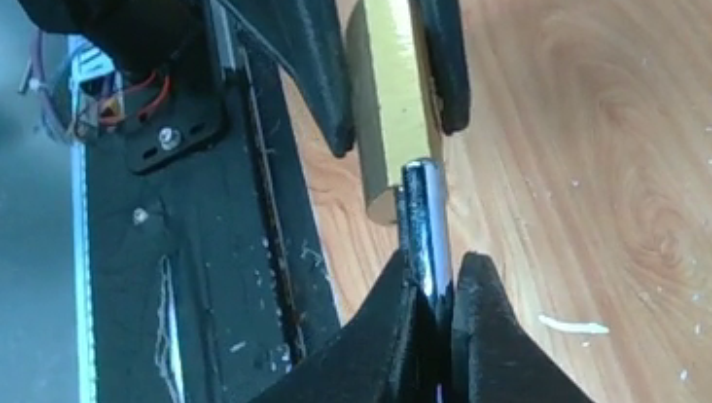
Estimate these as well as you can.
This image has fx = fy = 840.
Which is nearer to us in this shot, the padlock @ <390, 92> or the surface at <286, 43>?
padlock @ <390, 92>

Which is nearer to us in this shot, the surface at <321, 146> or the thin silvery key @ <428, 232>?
thin silvery key @ <428, 232>

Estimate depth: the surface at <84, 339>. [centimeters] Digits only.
51.4

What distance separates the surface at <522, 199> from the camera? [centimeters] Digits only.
41.8

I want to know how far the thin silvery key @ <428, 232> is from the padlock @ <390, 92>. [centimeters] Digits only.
3.4

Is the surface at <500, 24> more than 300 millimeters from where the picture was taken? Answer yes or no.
Yes

